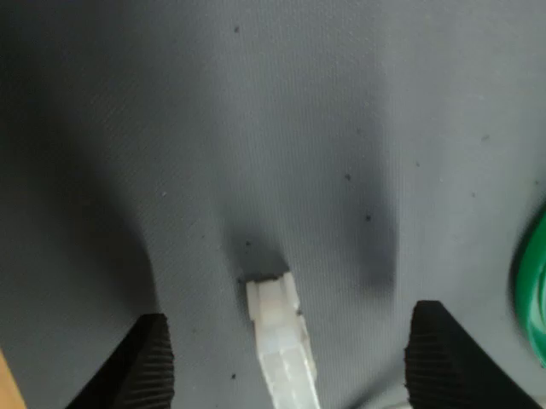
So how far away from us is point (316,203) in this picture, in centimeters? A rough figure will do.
12 cm

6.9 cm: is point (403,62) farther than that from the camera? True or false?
true

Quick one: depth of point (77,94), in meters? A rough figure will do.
0.11 m

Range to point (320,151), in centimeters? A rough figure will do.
12 cm

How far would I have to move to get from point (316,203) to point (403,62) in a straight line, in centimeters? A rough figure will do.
4 cm

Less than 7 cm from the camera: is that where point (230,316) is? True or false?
false

